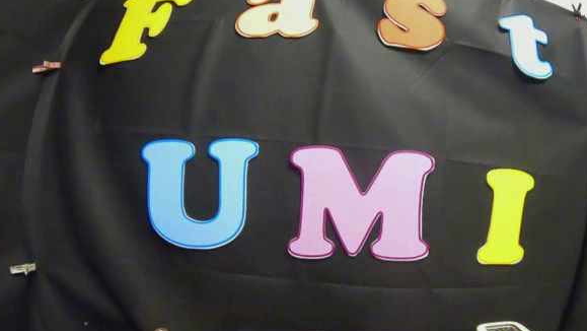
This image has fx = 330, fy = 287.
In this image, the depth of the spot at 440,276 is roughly 75 cm.
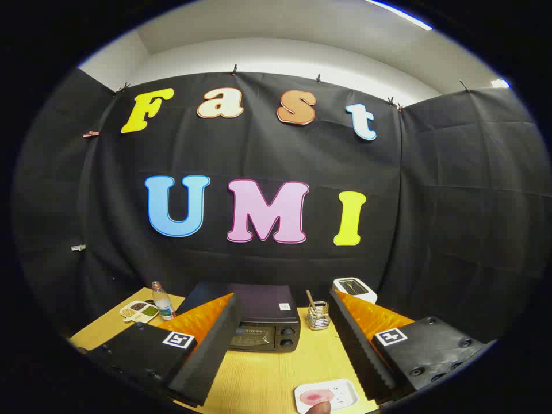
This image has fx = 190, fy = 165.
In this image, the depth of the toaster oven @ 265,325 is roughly 37 cm.
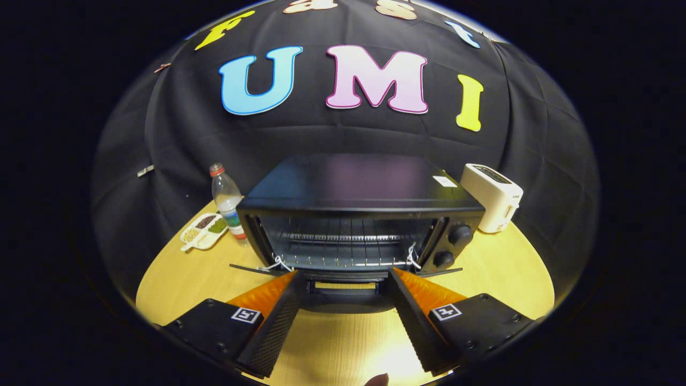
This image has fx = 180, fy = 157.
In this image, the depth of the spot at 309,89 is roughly 45 cm.
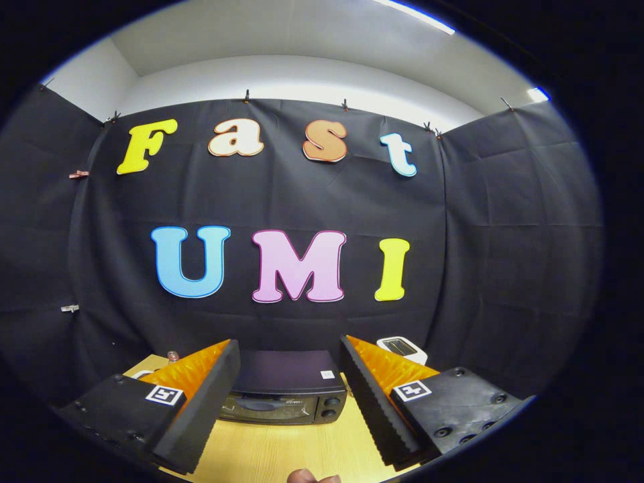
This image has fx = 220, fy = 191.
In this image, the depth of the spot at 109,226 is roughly 61 cm.
